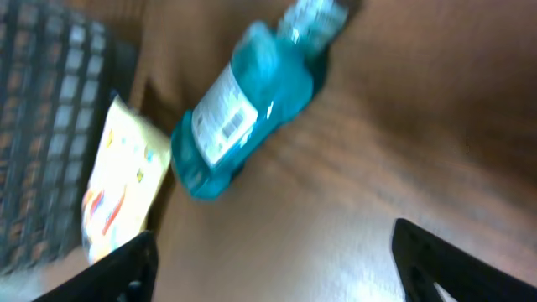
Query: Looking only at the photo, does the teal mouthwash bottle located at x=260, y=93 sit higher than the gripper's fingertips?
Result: yes
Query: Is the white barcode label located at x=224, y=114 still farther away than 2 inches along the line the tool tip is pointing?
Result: yes
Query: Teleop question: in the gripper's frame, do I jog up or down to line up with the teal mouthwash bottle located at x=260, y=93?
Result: up
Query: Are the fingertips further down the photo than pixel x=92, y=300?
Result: no
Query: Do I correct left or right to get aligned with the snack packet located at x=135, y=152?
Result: left
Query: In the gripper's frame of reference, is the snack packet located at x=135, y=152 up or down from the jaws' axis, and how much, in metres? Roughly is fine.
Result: down: 0.05 metres
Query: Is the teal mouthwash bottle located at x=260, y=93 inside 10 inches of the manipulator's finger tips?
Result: yes
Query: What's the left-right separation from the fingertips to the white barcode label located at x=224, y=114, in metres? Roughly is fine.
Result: left: 0.03 metres
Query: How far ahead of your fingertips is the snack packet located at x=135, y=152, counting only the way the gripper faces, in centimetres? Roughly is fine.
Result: 18 centimetres
